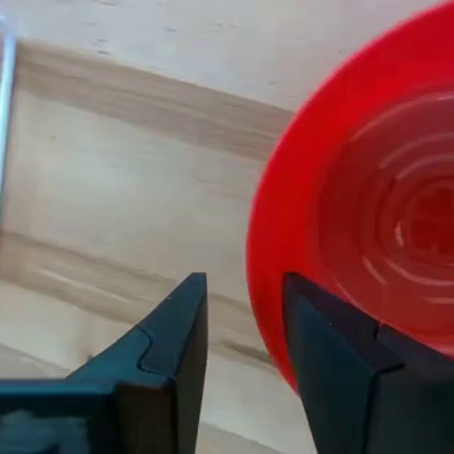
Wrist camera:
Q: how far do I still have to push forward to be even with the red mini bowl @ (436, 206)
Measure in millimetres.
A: 26 millimeters
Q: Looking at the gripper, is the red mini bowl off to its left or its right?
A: Right
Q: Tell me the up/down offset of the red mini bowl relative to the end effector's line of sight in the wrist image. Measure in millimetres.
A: 16 millimeters up
